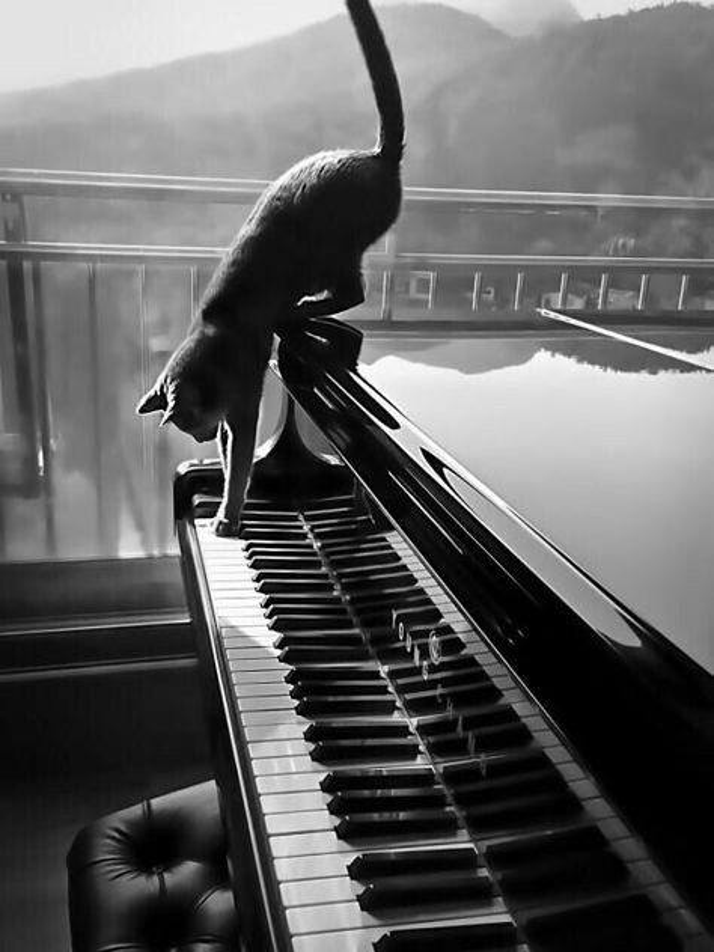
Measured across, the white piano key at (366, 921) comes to 0.020 m.
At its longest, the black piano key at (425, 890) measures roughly 0.092 m.
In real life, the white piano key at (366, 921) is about 0.146 m long.
